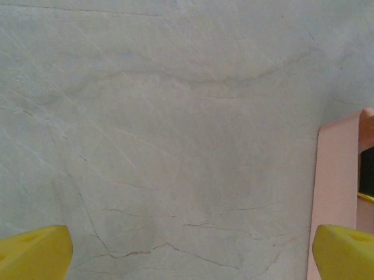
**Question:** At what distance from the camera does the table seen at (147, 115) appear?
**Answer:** around 18 cm

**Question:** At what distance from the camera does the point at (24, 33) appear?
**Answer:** around 15 cm

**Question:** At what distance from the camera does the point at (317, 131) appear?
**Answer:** around 25 cm

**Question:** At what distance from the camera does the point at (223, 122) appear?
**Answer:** around 20 cm

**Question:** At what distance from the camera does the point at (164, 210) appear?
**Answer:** around 17 cm

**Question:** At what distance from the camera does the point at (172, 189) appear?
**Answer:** around 17 cm

